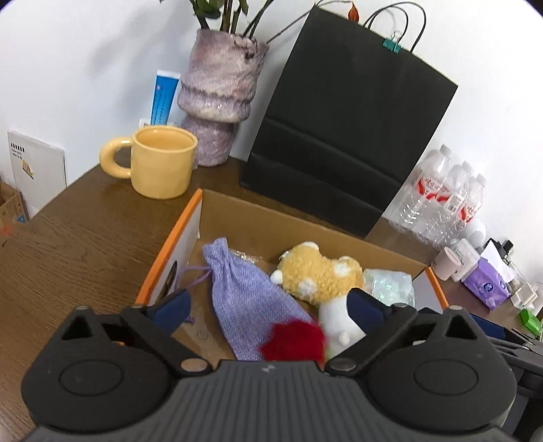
Could you estimate how far the surface at (450,89) is from the camera?
A) 15.2 cm B) 27.2 cm
B
What's the camera depth reading for the surface at (332,335)?
A) 14.2 cm B) 22.1 cm
B
is the surface at (215,231) closer than 50 cm to the camera
A) No B) Yes
B
What's the camera's distance to the surface at (149,28)?
A) 37.3 cm B) 84.4 cm C) 56.1 cm D) 127.0 cm
A
Please tell me the depth of the surface at (137,339) as seen from the camera.
A) 3.8 cm B) 7.3 cm
B
Distance, the surface at (215,231) to the surface at (332,335)?
A) 25.6 cm B) 17.3 cm
B
